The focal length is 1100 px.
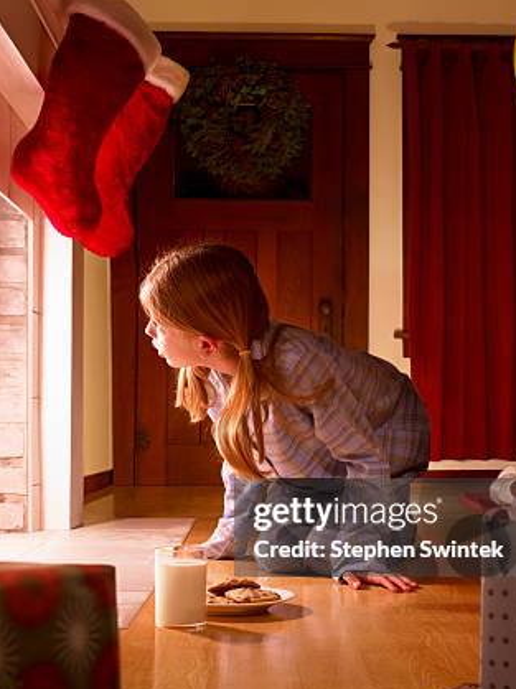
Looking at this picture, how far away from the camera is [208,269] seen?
2.21 meters

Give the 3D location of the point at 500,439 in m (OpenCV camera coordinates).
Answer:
(1.11, 0.44, 5.06)

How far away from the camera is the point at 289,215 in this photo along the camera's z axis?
17.1ft

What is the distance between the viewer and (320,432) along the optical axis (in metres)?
2.30

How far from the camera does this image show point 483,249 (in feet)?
16.8

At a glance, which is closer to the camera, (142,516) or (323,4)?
(142,516)

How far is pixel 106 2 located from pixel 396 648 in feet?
6.48

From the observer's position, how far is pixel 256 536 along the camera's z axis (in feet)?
7.97

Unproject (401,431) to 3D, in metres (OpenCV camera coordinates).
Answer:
(0.34, 0.20, 2.60)

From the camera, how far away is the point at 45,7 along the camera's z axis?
3.15 m

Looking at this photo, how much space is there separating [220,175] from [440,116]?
1.06 metres

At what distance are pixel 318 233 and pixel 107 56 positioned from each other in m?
2.41

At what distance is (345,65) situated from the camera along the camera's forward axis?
17.0 ft

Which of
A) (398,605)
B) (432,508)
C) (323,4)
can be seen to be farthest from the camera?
(323,4)

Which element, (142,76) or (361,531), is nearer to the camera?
(361,531)

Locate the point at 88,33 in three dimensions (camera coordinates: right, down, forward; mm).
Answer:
(-443, -810, 2893)

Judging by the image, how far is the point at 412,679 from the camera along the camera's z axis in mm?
1420

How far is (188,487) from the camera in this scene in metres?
5.05

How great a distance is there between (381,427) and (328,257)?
2654 millimetres

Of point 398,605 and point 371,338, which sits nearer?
point 398,605

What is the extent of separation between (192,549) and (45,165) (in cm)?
107

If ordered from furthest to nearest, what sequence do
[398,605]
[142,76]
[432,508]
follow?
[432,508] > [142,76] > [398,605]

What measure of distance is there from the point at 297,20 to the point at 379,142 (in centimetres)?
68
